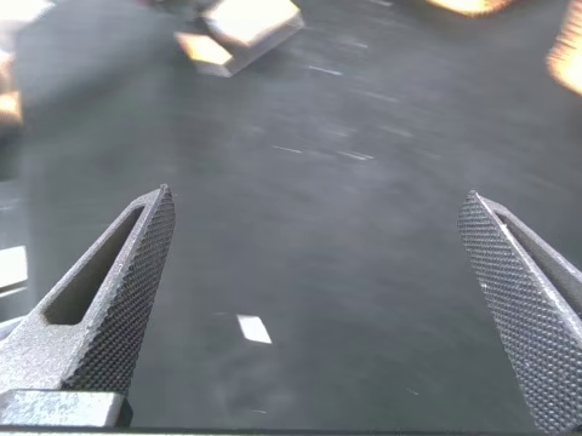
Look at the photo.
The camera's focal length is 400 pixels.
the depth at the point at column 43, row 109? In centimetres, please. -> Approx. 50.2 centimetres.
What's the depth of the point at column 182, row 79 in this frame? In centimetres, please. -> Approx. 43.0 centimetres.
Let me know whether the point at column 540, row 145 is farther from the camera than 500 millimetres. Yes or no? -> No.
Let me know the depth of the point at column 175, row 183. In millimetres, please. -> Approx. 359 millimetres.
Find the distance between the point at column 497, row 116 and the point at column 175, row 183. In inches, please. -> Approx. 10.5 inches.
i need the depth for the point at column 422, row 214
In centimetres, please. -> Approx. 26.3 centimetres.
